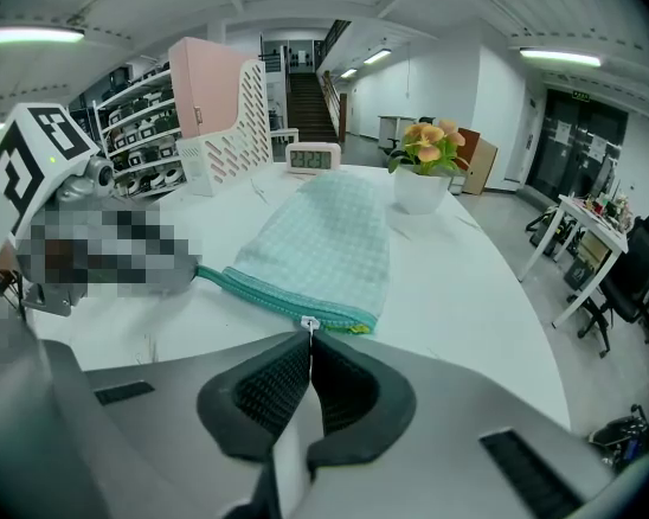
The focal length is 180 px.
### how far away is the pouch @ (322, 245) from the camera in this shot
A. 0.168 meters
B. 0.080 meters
A.

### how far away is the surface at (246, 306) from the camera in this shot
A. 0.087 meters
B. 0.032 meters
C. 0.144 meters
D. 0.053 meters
C.

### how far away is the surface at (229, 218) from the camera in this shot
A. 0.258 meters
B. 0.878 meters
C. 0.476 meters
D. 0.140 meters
A.

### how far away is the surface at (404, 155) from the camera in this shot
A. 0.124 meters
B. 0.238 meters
B.

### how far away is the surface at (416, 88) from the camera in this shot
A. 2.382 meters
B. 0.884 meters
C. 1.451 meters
A.

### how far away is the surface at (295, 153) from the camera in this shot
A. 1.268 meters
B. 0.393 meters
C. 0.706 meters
B.

